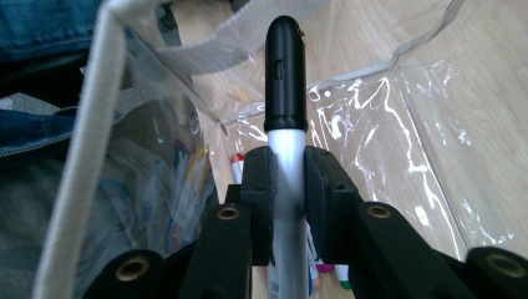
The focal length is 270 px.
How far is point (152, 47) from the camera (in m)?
0.114
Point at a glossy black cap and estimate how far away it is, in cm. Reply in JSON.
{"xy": [284, 45], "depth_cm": 11.2}
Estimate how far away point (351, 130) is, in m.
0.281
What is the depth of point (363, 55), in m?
0.294
